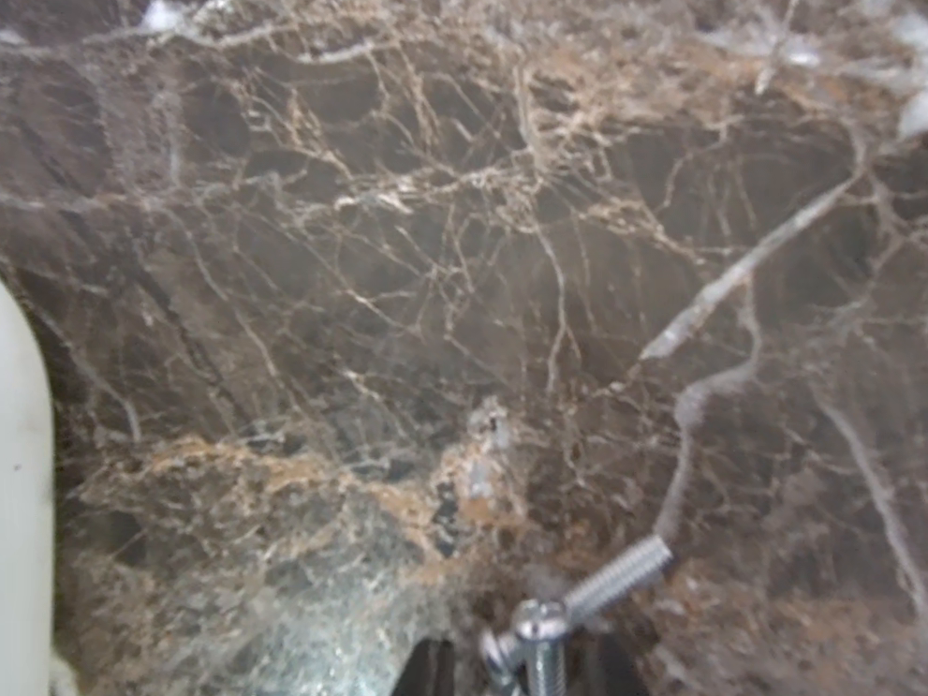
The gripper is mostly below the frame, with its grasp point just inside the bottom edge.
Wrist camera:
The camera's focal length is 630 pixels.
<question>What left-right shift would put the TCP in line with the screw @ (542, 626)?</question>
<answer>Right by 0.2 inches.</answer>
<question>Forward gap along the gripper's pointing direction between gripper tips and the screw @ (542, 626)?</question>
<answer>~0.3 inches.</answer>
